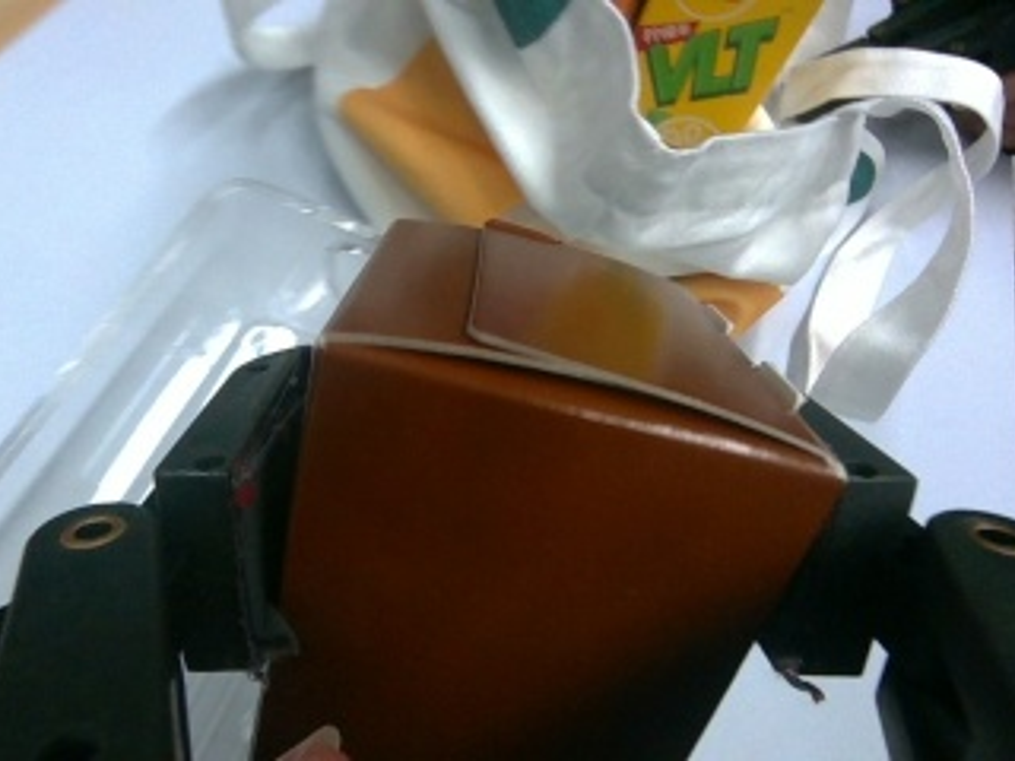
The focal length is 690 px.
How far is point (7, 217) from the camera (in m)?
0.287
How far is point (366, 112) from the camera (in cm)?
27.3
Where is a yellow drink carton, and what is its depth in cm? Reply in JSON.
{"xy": [715, 45], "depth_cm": 28.6}
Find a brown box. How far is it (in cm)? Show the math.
Position in the image: (569, 480)
Edges: (299, 480), (805, 554)
Size in the image = sqrt((805 - 299)^2 + (554 - 480)^2) = 511 px
Actual size ≈ 5.5 cm
Distance = focal length * actual size / size in the image = 690 * 5.5 / 511 = 7.4 cm
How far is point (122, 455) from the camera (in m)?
0.243
